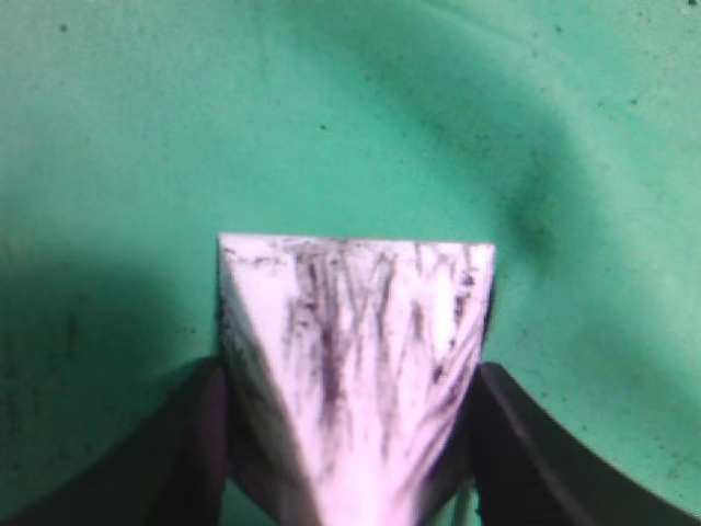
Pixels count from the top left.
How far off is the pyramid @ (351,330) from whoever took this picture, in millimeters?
96
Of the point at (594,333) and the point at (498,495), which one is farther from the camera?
point at (594,333)
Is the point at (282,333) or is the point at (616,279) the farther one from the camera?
point at (616,279)
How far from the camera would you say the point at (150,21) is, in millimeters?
108
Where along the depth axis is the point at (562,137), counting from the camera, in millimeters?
112
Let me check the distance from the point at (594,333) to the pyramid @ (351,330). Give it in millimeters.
59
